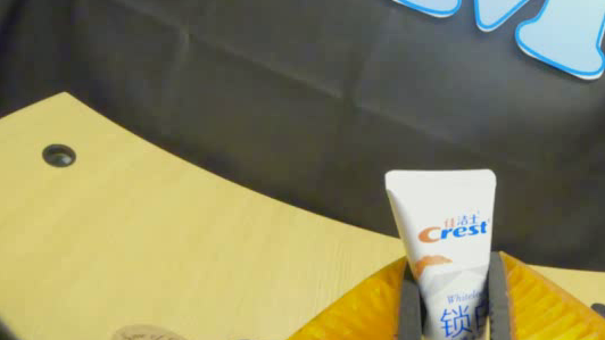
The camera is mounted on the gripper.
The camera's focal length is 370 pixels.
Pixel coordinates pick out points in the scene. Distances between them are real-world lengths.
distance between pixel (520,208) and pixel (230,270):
54.5 centimeters.
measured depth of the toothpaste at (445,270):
11.0 centimeters.
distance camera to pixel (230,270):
45.4 centimeters.
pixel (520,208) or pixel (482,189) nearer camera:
Pixel (482,189).
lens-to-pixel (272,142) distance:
68.6 centimeters.
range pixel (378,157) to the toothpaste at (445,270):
55.2 centimeters.
